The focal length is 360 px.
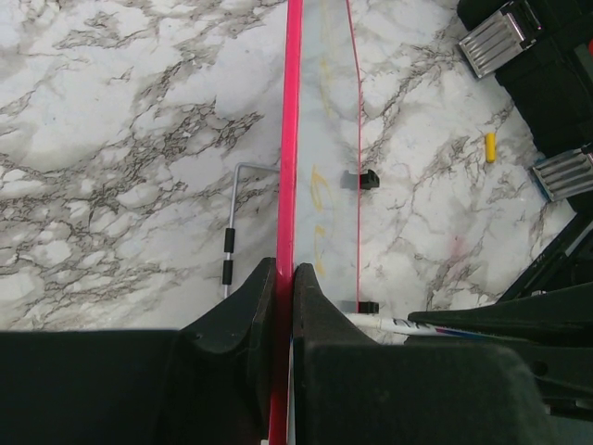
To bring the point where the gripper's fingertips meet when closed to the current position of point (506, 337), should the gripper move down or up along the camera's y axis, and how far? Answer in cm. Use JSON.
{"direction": "down", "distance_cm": 5.1}

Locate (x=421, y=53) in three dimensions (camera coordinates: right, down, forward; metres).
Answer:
(0.177, -0.251, 0.521)

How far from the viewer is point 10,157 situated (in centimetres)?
33.7

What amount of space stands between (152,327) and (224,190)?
15.8cm

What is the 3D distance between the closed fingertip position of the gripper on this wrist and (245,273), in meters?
0.25

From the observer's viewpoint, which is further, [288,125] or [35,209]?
[35,209]

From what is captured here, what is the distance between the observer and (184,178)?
1.267 feet

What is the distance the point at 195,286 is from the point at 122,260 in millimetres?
75

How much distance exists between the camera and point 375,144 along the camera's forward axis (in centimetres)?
47.2

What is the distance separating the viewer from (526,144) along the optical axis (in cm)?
56.5

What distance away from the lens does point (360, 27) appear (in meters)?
0.49

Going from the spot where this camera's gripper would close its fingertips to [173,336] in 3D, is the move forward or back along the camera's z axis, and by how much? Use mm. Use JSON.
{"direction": "back", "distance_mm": 114}

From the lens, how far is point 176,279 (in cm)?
36.9

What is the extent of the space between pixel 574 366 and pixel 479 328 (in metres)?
0.05

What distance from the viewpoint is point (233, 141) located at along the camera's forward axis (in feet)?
1.34

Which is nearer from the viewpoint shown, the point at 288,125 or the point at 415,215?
the point at 288,125

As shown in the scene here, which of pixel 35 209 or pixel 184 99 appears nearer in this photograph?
pixel 35 209

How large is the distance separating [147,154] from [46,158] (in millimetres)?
92

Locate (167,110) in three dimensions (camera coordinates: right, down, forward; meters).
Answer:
(-0.142, -0.126, 0.390)

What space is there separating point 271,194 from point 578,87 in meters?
0.42

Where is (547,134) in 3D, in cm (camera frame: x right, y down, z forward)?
(37.6, -13.9, 54.4)

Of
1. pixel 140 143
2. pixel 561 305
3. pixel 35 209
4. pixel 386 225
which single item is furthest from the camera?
pixel 386 225

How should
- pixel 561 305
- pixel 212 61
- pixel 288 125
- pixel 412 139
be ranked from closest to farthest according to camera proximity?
1. pixel 288 125
2. pixel 561 305
3. pixel 212 61
4. pixel 412 139

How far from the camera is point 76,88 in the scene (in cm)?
36.4

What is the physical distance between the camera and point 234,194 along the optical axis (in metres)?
0.40

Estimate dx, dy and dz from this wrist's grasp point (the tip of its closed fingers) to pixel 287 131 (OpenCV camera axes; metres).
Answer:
(0.002, -0.056, -0.008)

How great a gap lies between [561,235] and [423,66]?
1.105 ft
